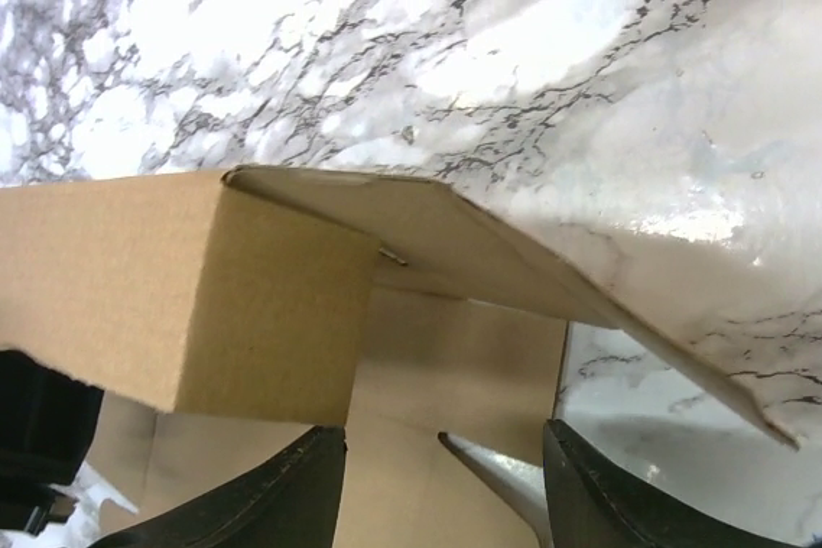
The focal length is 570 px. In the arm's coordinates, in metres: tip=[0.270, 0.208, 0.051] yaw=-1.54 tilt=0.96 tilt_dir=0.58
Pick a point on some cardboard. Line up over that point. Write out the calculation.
Cardboard: at (184, 292)
Going straight down, the gripper lands at: (520, 399)
Error right in the picture ≈ -0.024 m
Error up in the picture ≈ 0.035 m
Picture right, in the arm's axes = (cos(yaw), sin(yaw)) = (cos(-1.54), sin(-1.54)) = (0.031, -1.000)
Picture up, in the arm's axes = (-sin(yaw), cos(yaw)) = (1.000, 0.031)
Move = error right × picture right + error up × picture up = -0.024 × (0.031, -1.000) + 0.035 × (1.000, 0.031) = (0.034, 0.025) m
Goal = tip + move = (0.270, 0.208) + (0.034, 0.025) = (0.304, 0.233) m
Length of the move = √(0.034² + 0.025²) = 0.042 m
Already lined up (within 0.02 m)? 0.042 ≥ 0.02, so no
